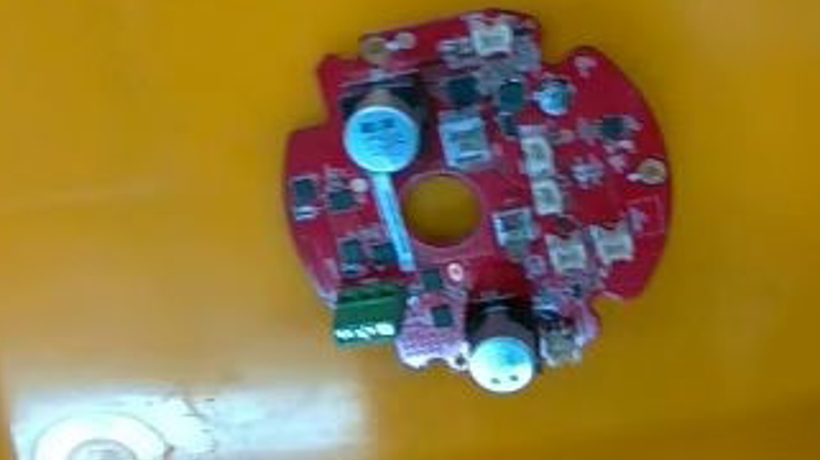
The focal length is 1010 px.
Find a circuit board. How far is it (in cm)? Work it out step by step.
Pixel: (568, 187)
Edges: (294, 134), (661, 252)
Apparent size = √((661 − 294)² + (252 − 134)²) = 386 px
True size ≈ 9.1 cm
Depth = focal length × true size ÷ apparent size = 1010 × 9.1 ÷ 386 = 23.8 cm
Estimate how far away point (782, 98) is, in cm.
24.4
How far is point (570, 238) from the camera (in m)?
0.236
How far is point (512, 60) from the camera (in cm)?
22.2
